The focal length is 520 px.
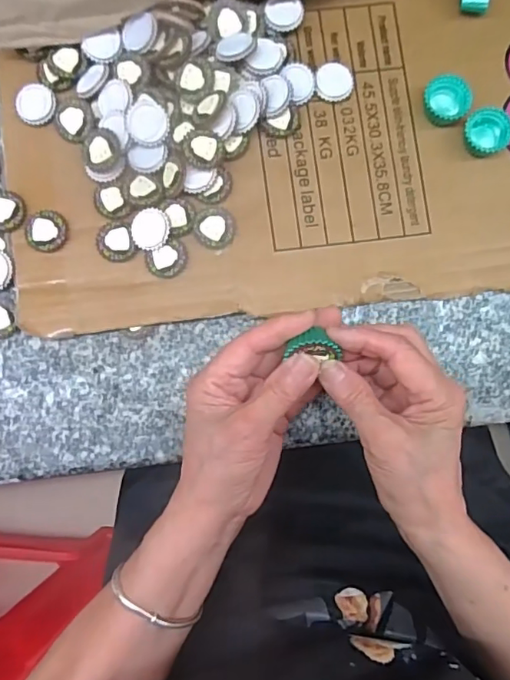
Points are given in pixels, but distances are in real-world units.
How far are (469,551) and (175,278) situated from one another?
252 millimetres

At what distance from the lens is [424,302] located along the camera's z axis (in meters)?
0.368

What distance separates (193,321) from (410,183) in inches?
7.25

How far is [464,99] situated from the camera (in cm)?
36.6

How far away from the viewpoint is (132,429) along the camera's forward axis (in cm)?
35.9

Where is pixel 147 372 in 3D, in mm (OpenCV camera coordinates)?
(-75, 23, 364)

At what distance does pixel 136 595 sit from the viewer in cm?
30.0

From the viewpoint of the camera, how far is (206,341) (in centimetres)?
36.6

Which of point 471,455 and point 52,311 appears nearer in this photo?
point 52,311

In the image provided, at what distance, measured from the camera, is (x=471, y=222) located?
14.47 inches

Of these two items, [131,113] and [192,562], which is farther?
[131,113]

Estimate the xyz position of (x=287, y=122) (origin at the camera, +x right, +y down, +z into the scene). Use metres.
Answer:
(0.023, -0.152, 0.369)

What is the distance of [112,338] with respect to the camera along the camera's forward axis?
0.366 m

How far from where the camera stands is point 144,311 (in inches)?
14.18

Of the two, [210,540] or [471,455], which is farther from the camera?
[471,455]

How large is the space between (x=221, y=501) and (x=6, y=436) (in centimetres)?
16.9

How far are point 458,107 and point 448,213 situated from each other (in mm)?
74

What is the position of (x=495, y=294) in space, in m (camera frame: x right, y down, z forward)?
(0.174, -0.033, 0.368)

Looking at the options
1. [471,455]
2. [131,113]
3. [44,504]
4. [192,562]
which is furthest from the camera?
[44,504]

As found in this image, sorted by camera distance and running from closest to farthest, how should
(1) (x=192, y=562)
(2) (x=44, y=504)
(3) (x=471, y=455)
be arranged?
(1) (x=192, y=562)
(3) (x=471, y=455)
(2) (x=44, y=504)

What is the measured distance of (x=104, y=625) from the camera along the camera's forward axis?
30.1 centimetres

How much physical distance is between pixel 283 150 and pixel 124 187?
11.4 centimetres

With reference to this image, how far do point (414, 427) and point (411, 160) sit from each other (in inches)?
8.02
